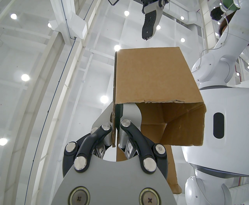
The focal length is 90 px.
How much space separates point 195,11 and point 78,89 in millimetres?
6582

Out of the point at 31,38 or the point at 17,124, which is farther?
the point at 31,38

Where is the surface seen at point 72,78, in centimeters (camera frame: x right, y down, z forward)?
(-171.3, -74.3, 338.7)

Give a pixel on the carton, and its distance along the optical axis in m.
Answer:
(153, 78), 0.099 m

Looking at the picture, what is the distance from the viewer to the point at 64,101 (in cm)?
317.3

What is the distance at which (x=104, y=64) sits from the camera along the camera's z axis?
3659 mm

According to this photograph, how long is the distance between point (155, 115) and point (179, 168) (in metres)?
4.450

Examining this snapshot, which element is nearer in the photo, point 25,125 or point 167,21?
point 25,125

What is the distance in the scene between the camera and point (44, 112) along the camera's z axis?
117.94 inches

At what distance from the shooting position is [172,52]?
11.8 centimetres

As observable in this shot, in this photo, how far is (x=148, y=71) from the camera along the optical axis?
0.103m

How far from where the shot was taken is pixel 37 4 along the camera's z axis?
2.813m

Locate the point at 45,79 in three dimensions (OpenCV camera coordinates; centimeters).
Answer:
(-248.8, -64.1, 306.9)

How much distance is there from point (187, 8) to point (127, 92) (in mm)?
6665

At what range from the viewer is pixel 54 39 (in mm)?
3042

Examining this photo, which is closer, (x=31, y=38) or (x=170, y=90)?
(x=170, y=90)

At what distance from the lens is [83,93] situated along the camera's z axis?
353.5 centimetres

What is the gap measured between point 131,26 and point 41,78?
3.925 m
